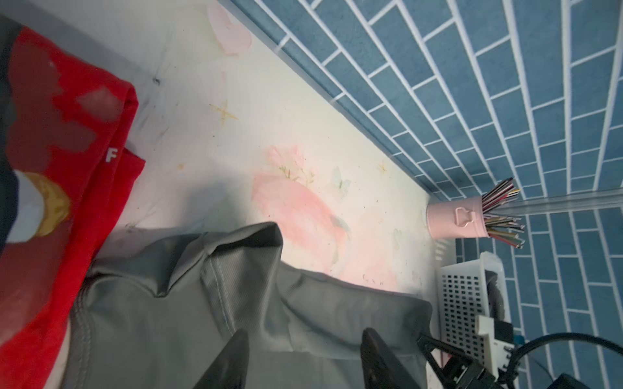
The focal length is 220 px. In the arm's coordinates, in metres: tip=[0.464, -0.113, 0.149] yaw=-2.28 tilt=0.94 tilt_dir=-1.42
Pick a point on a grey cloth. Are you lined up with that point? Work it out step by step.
Grey cloth: at (163, 305)
Going straight down, the gripper lands at: (195, 296)
Offset right in the picture ≈ -0.024 m
Offset up in the picture ≈ -0.004 m
Picture right, in the arm's axes = (cos(yaw), sin(yaw)) = (cos(-2.28), sin(-2.28)) = (-0.651, -0.759)
Picture up, in the arm's axes = (-sin(yaw), cos(yaw)) = (0.759, -0.651)
Move = offset right * picture right + offset up * picture up = -0.024 * (-0.651, -0.759) + (-0.004) * (0.759, -0.651) = (0.013, 0.021) m
New position = tip + move = (0.464, -0.113) + (0.013, 0.021) = (0.477, -0.092) m
Distance to move = sqrt(0.013^2 + 0.021^2) = 0.025 m
Lined up (within 0.02 m)? 0.025 >= 0.02, so no
